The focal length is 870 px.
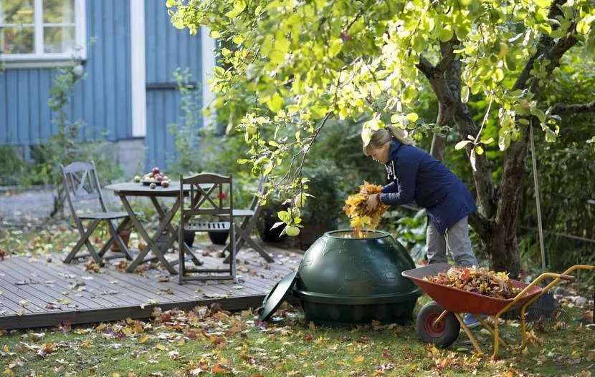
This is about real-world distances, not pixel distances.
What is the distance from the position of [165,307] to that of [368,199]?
196cm

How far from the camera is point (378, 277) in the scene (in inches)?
270

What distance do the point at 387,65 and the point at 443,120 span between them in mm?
2556

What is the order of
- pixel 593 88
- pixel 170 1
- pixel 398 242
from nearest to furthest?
pixel 170 1
pixel 398 242
pixel 593 88

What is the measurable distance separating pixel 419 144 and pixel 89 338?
5128 millimetres

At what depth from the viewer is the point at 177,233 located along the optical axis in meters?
8.93

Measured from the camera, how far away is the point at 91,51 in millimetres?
15164

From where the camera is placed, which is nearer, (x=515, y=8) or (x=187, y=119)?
(x=515, y=8)

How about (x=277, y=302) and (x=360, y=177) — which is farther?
(x=360, y=177)

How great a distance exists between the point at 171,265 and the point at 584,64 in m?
4.73

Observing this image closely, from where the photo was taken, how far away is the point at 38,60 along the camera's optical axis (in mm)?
14914

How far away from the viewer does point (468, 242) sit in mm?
7016

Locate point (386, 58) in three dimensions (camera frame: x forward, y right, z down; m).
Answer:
(5.03, 0.51, -0.75)

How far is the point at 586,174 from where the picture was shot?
8703 millimetres

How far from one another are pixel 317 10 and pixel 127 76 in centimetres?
1231

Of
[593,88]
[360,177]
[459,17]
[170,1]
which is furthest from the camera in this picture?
[360,177]

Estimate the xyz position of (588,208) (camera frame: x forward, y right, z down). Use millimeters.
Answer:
(8789, 2930, 202)

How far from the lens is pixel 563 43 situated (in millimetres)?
6582

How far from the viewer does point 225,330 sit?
6898mm

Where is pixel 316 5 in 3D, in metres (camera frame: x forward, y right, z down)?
(3.67, 0.08, -0.77)

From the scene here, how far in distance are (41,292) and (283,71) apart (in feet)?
15.7

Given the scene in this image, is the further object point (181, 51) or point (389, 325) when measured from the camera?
point (181, 51)

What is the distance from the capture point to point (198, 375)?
5.77 metres
